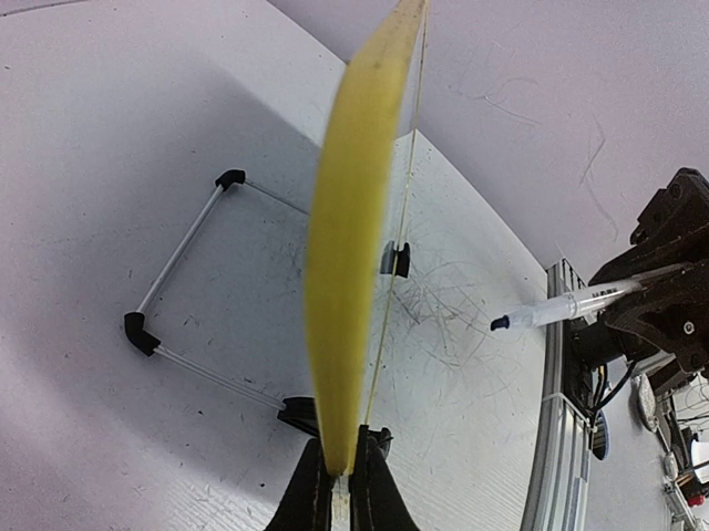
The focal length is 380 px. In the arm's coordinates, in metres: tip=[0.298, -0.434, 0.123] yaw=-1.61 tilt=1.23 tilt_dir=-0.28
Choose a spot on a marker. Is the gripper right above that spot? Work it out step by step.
Marker: at (572, 304)
Going straight down, the gripper lands at: (219, 479)
Offset right in the picture ≈ 0.071 m
Offset up in the picture ≈ 0.046 m
Picture right, in the arm's axes = (cos(yaw), sin(yaw)) = (cos(-1.61), sin(-1.61)) = (-0.039, -0.999)
Picture up, in the arm's axes = (-sin(yaw), cos(yaw)) = (0.999, -0.039)
Move = offset right · picture right + offset up · picture up = 0.071 · (-0.039, -0.999) + 0.046 · (0.999, -0.039) = (0.043, -0.073) m
Target = tip + move = (0.298, -0.434) + (0.043, -0.073) = (0.341, -0.507) m
Distance to move = √(0.043² + (-0.073)²) = 0.085 m
Lined up (within 0.02 m)? 0.085 ≥ 0.02, so no
